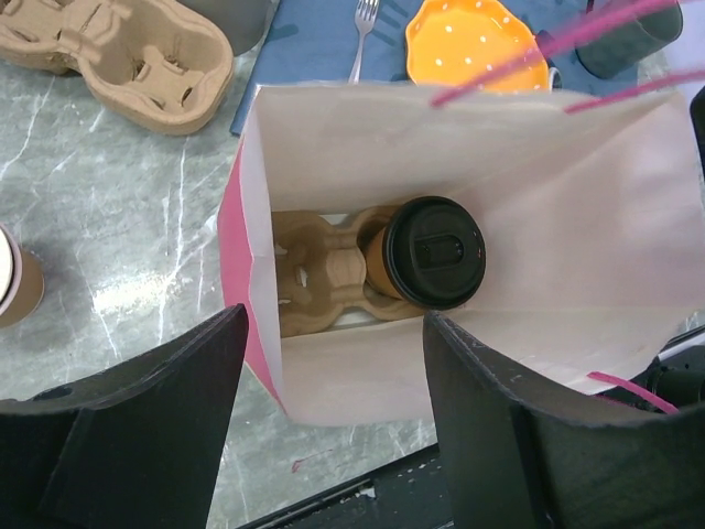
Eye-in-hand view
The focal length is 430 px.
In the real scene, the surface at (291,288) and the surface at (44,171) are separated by 231 mm, point to point.
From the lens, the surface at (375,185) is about 313 mm away.
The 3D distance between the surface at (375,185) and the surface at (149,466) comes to 258 mm.
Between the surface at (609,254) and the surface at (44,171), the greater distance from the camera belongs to the surface at (44,171).
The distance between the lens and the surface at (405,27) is 499 mm.
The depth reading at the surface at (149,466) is 80 mm.
